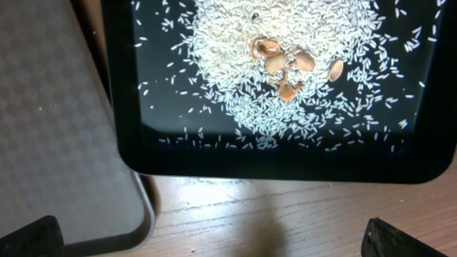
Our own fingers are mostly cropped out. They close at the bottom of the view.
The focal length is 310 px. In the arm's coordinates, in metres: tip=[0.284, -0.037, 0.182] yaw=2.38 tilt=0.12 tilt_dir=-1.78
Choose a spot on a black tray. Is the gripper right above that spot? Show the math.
Black tray: pixel (444, 67)
Going straight down, the gripper lands at: (222, 103)
Offset right in the image ≈ 0.177 m
Offset up in the image ≈ 0.038 m
Image right, in the arm's axes = (cos(yaw), sin(yaw)) = (cos(2.38), sin(2.38)) = (-0.724, 0.690)
Image up, in the arm's axes = (-sin(yaw), cos(yaw)) = (-0.690, -0.724)
Move = offset right × image right + offset up × image up = 0.177 × (-0.724, 0.690) + 0.038 × (-0.690, -0.724) = (-0.154, 0.095) m
Goal = tip + move = (0.284, -0.037) + (-0.154, 0.095) = (0.130, 0.058) m
Length of the move = √((-0.154)² + 0.095²) = 0.181 m
Lined up (within 0.02 m)? 0.181 ≥ 0.02, so no
